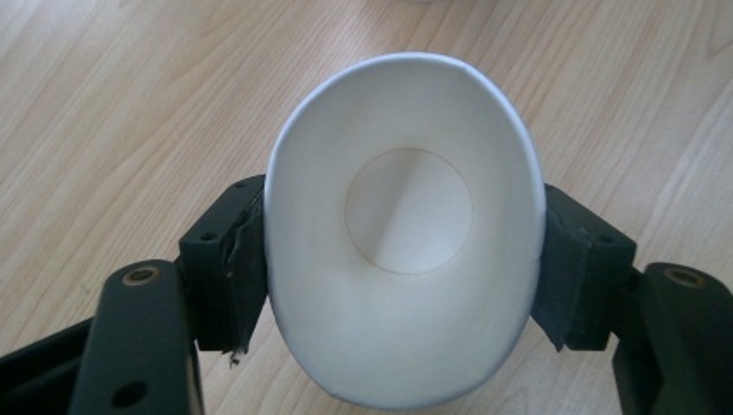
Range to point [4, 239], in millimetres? 203 millimetres
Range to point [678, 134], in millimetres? 174 millimetres
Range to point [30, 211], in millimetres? 204 millimetres
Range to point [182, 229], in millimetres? 193 millimetres
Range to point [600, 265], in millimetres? 66 millimetres
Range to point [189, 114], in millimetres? 202 millimetres
